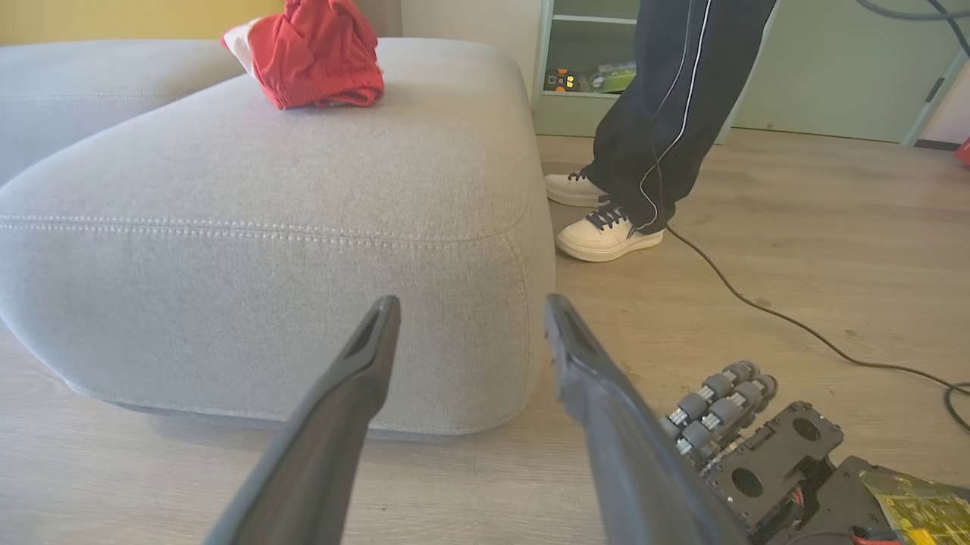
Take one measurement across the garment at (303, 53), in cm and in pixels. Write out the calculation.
True size ≈ 13.7 cm
Endpoints: (236, 56), (374, 51)
Size in the image = √((374 - 236)² + (56 - 51)²) = 138 px
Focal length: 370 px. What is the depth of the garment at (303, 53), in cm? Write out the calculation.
Depth = focal length · true size / size in the image = 370 · 13.7 / 138 = 36.7 cm
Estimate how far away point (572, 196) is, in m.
1.054
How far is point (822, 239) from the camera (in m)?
0.973
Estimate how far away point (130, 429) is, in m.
0.487
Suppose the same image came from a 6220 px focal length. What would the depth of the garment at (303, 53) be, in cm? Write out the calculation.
Depth = focal length · true size / size in the image = 6220 · 13.7 / 138 = 617.5 cm
